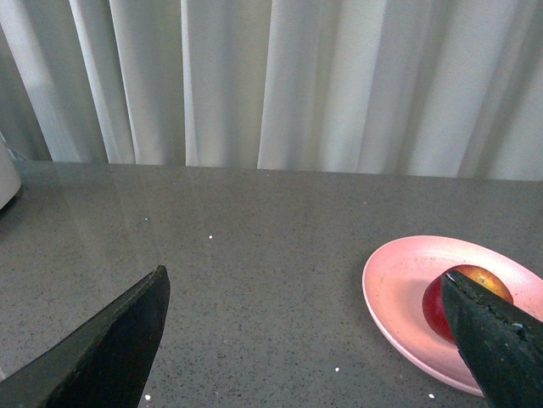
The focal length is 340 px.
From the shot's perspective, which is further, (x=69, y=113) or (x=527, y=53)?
(x=69, y=113)

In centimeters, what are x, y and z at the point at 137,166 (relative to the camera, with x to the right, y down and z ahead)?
(-29.6, -9.5, 75.1)

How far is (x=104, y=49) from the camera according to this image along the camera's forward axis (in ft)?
1.969

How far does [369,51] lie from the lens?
58.1cm

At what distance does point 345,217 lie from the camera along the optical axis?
574 millimetres

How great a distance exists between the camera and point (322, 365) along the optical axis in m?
0.341

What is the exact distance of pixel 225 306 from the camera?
405mm

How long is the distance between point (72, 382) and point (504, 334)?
0.090 m

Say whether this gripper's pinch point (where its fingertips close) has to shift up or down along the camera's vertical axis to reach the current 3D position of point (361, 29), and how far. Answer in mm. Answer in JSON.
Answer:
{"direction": "up", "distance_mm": 325}

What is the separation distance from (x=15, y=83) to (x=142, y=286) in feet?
2.652

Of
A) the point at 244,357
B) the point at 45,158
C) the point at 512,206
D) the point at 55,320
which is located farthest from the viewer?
the point at 45,158

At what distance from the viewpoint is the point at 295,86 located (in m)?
0.633

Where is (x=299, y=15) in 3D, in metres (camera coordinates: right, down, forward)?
(0.049, -0.324, 0.564)

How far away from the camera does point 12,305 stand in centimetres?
40.4

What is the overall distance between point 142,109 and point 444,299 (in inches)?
26.49

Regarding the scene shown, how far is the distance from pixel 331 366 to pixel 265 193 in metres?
0.365

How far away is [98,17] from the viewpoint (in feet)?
1.874

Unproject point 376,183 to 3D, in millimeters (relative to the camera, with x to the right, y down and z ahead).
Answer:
(213, -52, 685)

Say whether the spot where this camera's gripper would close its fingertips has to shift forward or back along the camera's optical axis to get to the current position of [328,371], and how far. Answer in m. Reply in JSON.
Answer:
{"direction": "forward", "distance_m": 0.234}

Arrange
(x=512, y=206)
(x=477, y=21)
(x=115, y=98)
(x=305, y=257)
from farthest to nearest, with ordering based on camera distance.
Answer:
(x=115, y=98) → (x=512, y=206) → (x=477, y=21) → (x=305, y=257)

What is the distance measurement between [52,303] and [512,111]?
83.3 centimetres

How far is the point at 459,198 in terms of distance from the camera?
0.629m

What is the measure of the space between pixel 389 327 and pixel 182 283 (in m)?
0.256

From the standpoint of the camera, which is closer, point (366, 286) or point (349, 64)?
point (366, 286)

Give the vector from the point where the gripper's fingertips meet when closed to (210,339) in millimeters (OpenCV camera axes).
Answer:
(-74, 120, 264)

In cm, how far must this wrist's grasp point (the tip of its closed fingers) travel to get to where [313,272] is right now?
36.4

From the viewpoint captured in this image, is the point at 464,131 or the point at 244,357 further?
the point at 464,131
